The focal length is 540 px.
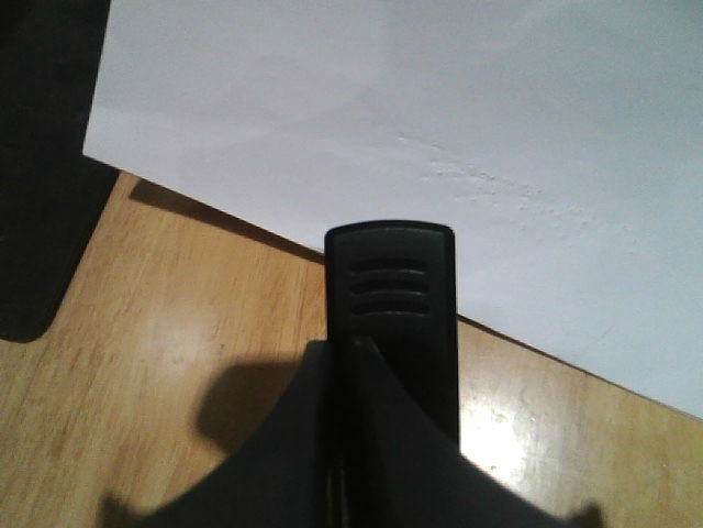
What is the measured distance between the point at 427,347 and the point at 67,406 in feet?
0.542

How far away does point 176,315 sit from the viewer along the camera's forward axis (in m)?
0.235

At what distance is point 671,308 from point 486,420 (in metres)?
0.083

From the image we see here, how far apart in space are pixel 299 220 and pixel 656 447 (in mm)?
161

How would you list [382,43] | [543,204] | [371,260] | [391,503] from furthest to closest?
[382,43], [543,204], [371,260], [391,503]

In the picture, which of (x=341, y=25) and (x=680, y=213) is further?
(x=341, y=25)

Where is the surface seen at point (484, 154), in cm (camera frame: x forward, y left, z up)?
(24.3, -6.6, 3.9)

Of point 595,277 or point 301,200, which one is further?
point 301,200

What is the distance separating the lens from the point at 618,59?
9.85 inches

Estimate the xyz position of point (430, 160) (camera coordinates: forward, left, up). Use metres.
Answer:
(0.247, -0.042, 0.037)

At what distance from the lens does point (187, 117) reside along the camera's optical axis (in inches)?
9.60

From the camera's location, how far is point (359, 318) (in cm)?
13.8

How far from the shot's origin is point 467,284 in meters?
0.224

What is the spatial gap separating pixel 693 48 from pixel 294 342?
0.222m

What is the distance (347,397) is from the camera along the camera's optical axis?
0.100 metres

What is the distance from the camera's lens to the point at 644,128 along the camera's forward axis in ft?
0.775

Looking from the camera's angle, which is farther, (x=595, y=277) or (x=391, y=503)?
(x=595, y=277)

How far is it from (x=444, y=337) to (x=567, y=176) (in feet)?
0.436

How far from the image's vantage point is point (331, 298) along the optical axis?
14.0 cm

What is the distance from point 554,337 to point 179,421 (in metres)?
0.152

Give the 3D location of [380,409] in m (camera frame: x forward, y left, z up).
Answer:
(0.086, -0.007, -0.027)

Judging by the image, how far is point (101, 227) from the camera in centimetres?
24.6

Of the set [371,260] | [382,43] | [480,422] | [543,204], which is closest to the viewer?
[371,260]
